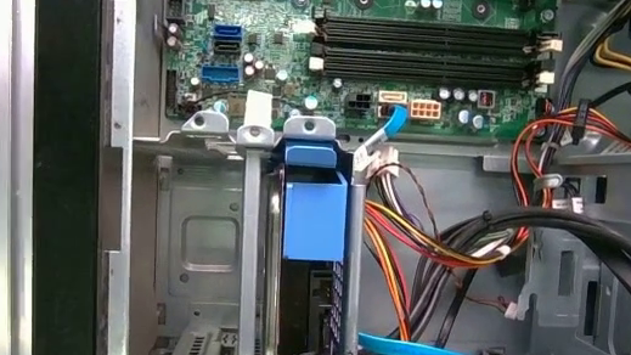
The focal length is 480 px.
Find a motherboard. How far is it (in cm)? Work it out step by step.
Location: (344, 11)
Edges: (166, 13), (554, 26)
Apparent span = sqrt((554 - 166)^2 + (26 - 13)^2) = 388 px
True span: about 24.4 cm
Depth = focal length * true span / apparent span = 480 * 24.4 / 388 = 30.2 cm
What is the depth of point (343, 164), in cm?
16.8
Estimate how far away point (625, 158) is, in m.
0.236
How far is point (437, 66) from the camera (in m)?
0.297
